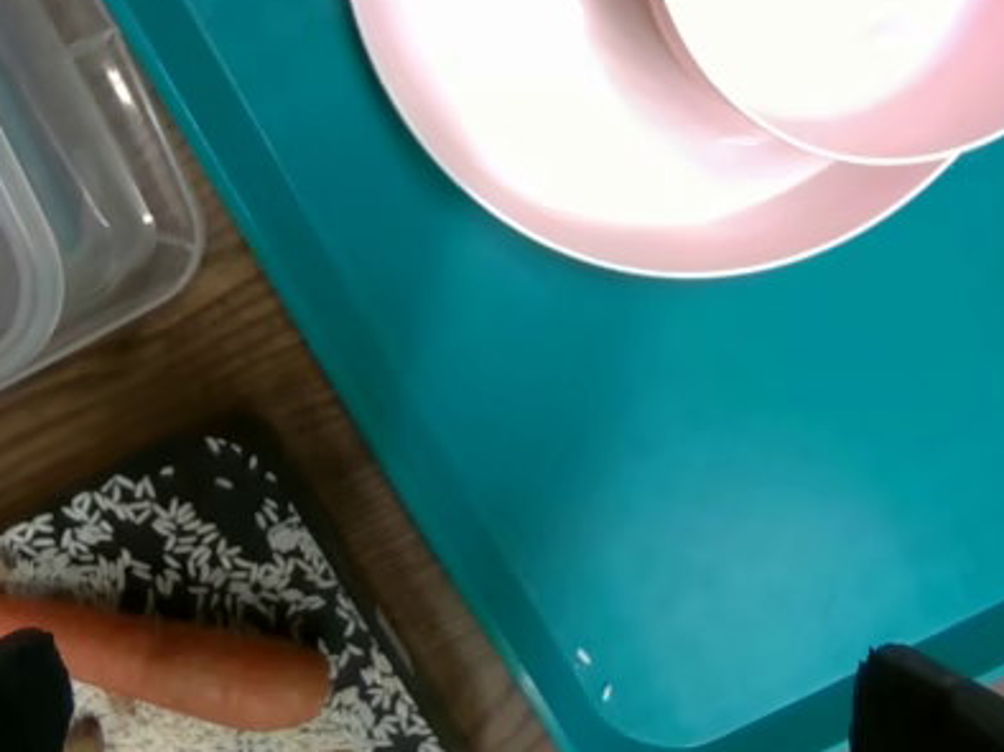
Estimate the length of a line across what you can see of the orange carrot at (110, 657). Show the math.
True size ≈ 2.1 cm
Edge pixels: (105, 688), (119, 616)
Apparent size = √((119 - 105)² + (688 - 616)²) = 73 px
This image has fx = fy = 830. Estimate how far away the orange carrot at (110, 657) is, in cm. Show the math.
Distance from the camera = focal length × true size / apparent size = 830 × 2.1 / 73 = 23.9 cm
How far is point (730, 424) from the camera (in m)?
0.260
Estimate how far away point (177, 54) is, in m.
0.219
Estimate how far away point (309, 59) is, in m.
0.229
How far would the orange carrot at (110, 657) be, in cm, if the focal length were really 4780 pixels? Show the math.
Distance from the camera = focal length × true size / apparent size = 4780 × 2.1 / 73 = 137.5 cm
